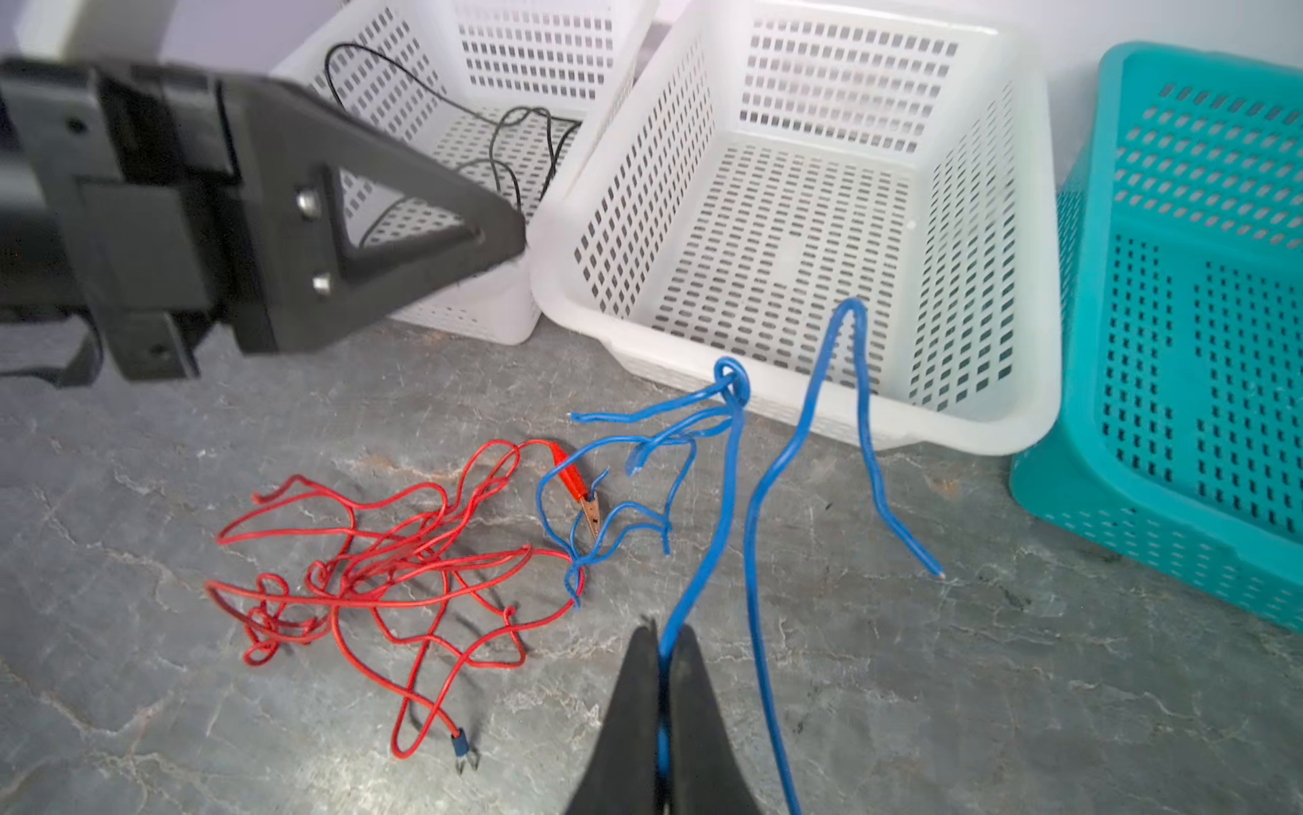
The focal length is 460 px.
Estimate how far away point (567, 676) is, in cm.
25.2
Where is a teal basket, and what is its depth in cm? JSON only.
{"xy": [1164, 468], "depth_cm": 28.9}
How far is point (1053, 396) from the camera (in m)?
0.20
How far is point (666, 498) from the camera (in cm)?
29.5
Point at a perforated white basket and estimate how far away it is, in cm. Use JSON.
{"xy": [821, 159], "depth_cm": 42.8}
